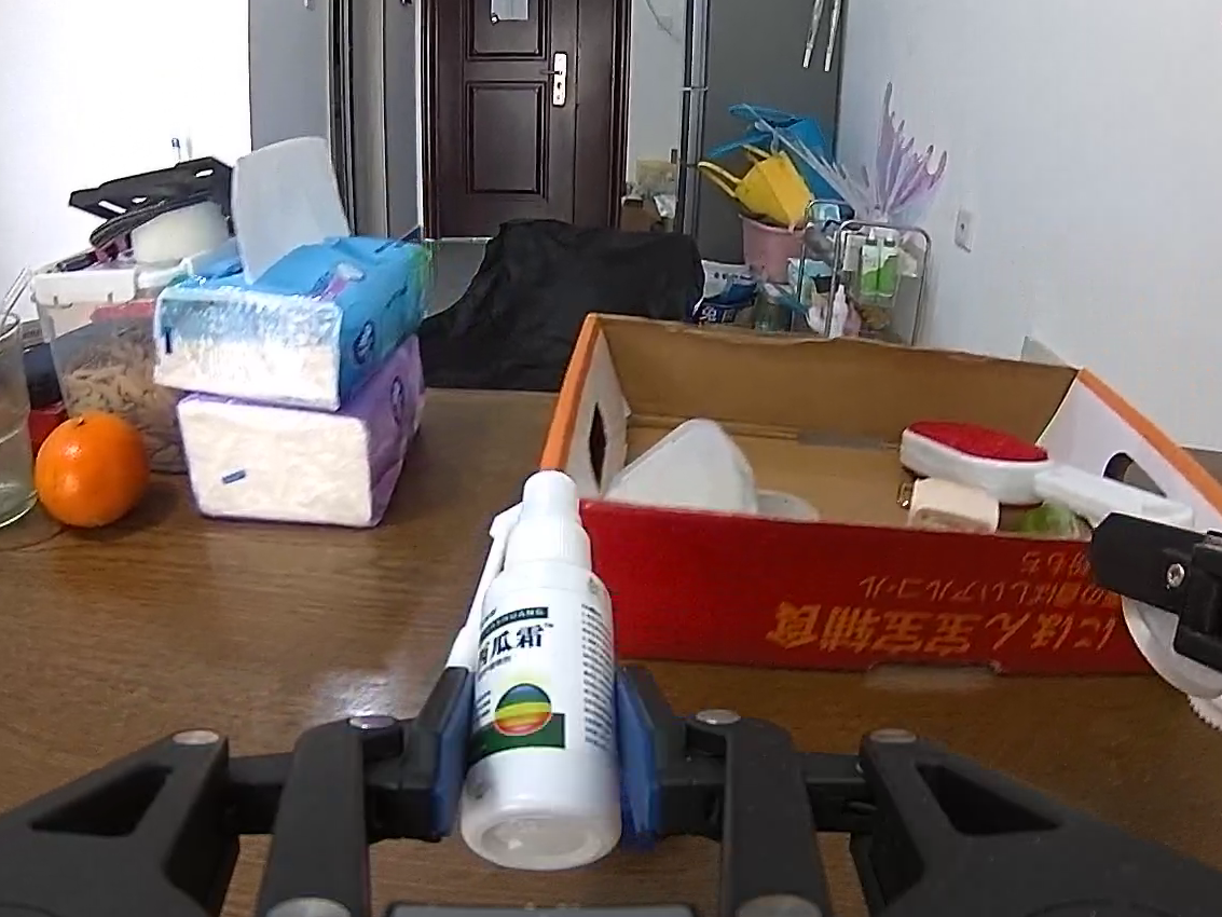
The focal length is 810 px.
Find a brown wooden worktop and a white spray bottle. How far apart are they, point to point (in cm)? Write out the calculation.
Brown wooden worktop: pixel (13, 674), depth: about 28.1 cm
White spray bottle: pixel (547, 685), depth: about 13.7 cm
Difference in the image plane: about 23.0 cm
Depth difference = 28.1 - 13.7 = 14.4 cm
Distance = sqrt(difference in the image plane^2 + depth difference^2) = sqrt(23.0^2 + 14.4^2) = 27.1 cm
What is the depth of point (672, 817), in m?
0.097
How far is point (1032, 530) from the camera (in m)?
0.349
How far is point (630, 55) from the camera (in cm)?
406.4
